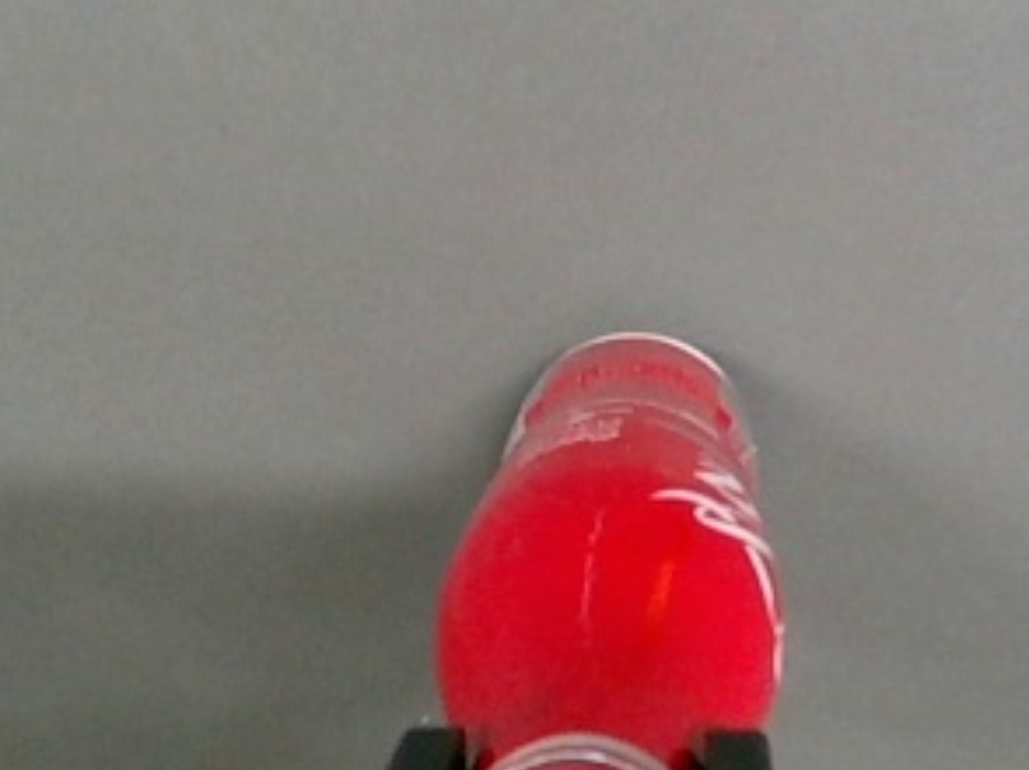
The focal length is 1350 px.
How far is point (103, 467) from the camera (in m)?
0.321
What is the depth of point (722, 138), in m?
0.308
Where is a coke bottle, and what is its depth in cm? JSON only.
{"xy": [607, 603], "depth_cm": 17.9}
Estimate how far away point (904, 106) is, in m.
0.308
